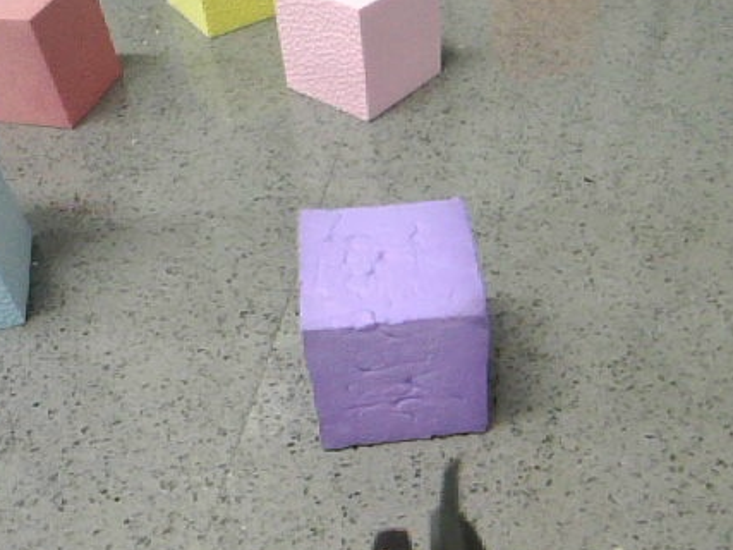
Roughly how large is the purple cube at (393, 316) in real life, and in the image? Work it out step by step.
True size ~ 8.1 cm
Edge pixels: (381, 206), (408, 439)
Size in pixels = sqrt((408 - 381)**2 + (439 - 206)**2) = 235 px
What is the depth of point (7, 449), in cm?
30.5
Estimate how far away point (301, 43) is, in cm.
43.9
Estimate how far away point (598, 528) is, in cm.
27.0
